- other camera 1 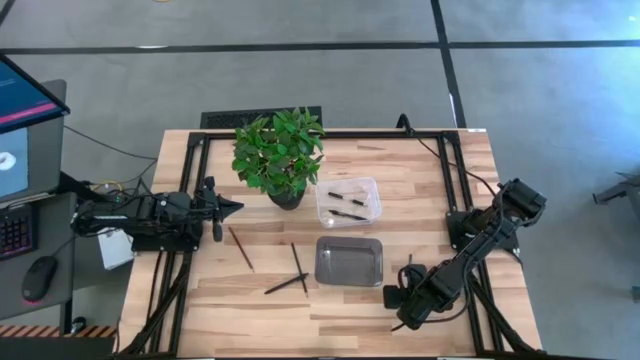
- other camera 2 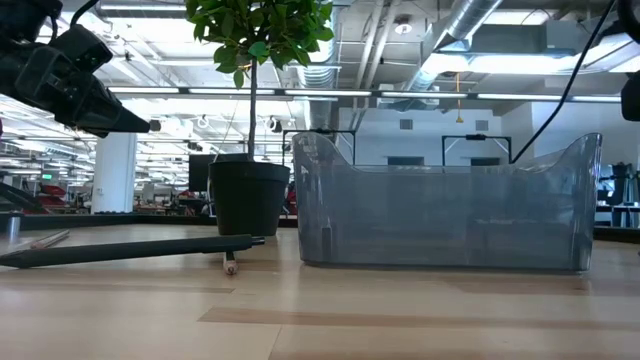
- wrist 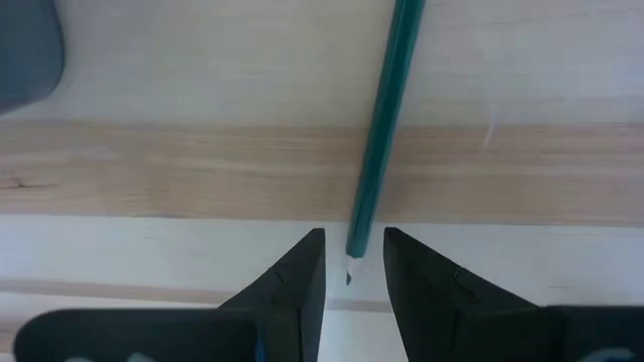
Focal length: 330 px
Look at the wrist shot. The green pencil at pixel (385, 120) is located 4.0 cm from the end effector's fingertips.
